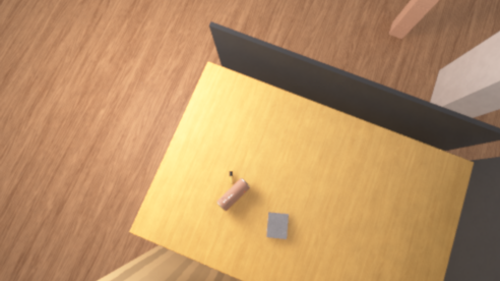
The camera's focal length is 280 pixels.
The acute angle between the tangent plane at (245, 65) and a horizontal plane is 90 deg.
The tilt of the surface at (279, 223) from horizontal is 4 deg.
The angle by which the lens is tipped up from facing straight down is 10 deg.
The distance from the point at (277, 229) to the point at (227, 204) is 22 cm.
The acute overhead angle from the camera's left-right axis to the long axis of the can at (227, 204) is 43 deg.
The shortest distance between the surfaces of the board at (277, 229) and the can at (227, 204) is 12 cm.
